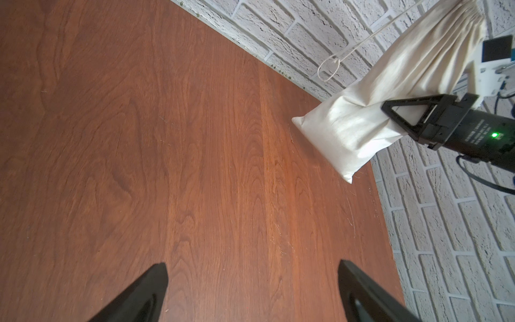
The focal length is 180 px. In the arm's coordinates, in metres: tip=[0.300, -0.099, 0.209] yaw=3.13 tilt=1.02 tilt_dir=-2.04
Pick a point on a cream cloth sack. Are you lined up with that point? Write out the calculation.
Cream cloth sack: pixel (347, 128)
Spot straight below the gripper: (168, 257)
Offset right in the image ≈ 0.260 m
Offset up in the image ≈ 0.211 m
Image right, in the arm's axes = (cos(yaw), sin(yaw)) = (cos(3.13), sin(3.13)) = (-1.000, 0.012)
Image up, in the arm's axes = (-sin(yaw), cos(yaw)) = (-0.012, -1.000)
Move = offset right × image right + offset up × image up = 0.260 × (-1.000, 0.012) + 0.211 × (-0.012, -1.000) = (-0.263, -0.208) m
Goal = tip + move = (0.300, -0.099) + (-0.263, -0.208) = (0.037, -0.307) m
Distance to move = √((-0.263)² + (-0.208)²) = 0.335 m
Lined up (within 0.02 m)? 0.335 ≥ 0.02, so no
